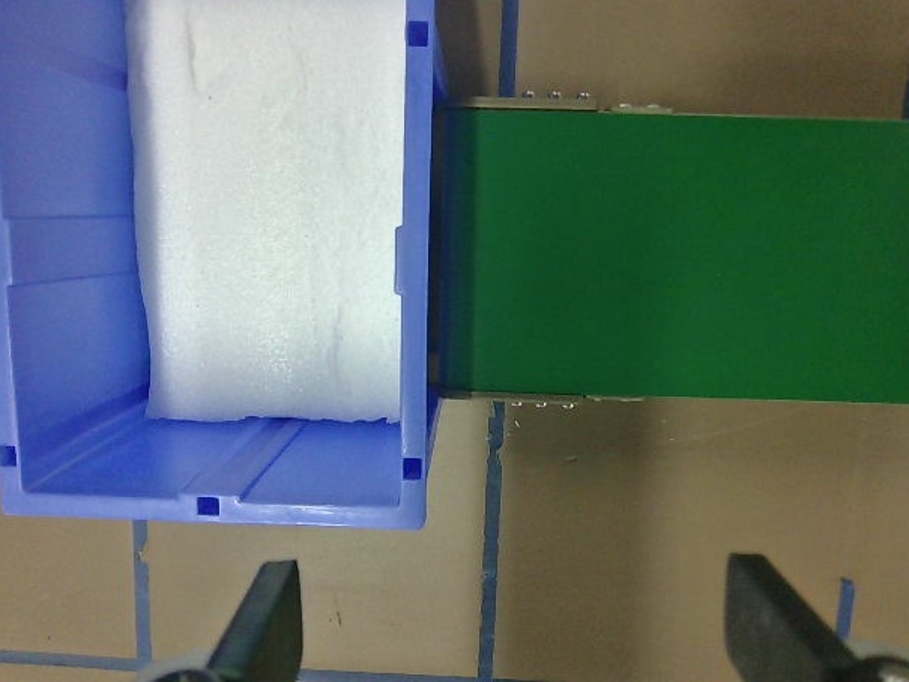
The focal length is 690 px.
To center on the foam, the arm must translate left.
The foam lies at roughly 15.5 inches from the camera.
